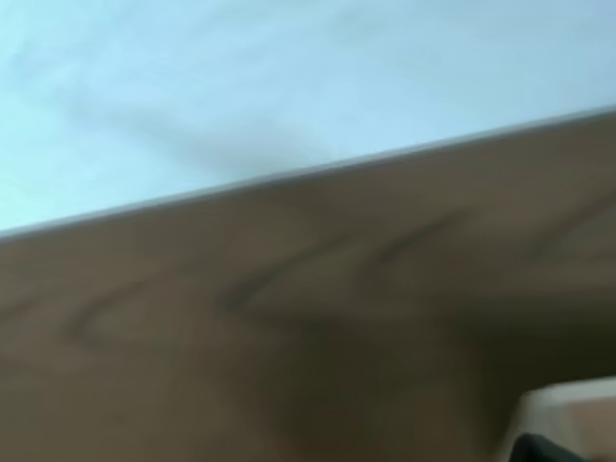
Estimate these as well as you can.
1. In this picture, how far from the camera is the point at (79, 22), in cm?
31.5
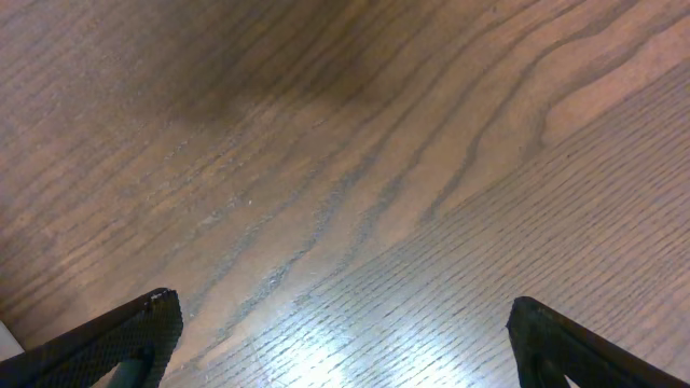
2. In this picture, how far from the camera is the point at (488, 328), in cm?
19.6
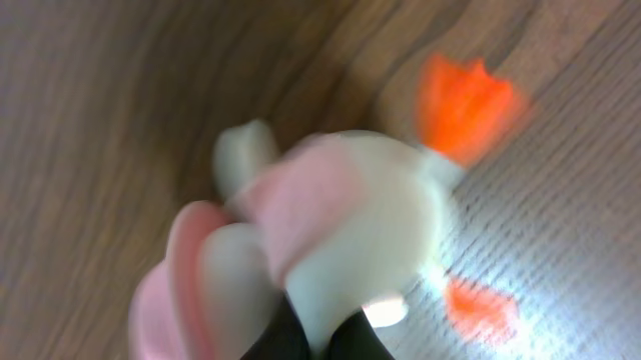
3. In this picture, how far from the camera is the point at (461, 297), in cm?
12.8
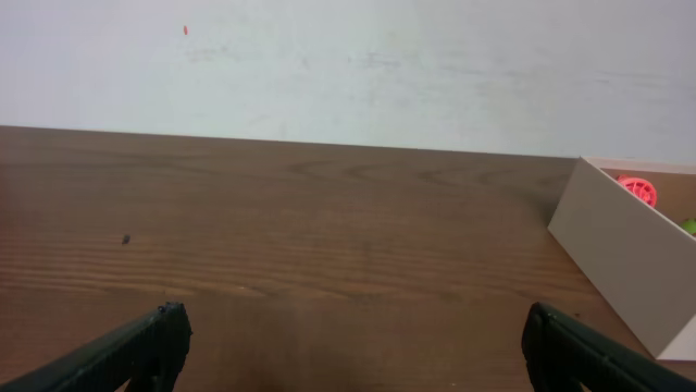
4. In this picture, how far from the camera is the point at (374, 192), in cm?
48.7
